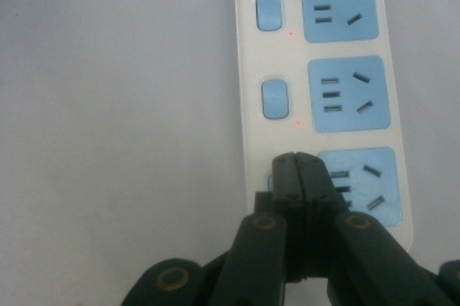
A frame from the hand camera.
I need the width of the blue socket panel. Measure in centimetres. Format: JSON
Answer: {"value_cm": 3.4}
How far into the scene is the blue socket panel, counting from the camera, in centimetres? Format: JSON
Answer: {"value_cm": 12.9}
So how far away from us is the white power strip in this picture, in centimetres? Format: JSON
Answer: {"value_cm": 13.2}
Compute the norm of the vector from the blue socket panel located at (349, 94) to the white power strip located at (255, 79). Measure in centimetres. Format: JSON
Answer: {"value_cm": 4.4}
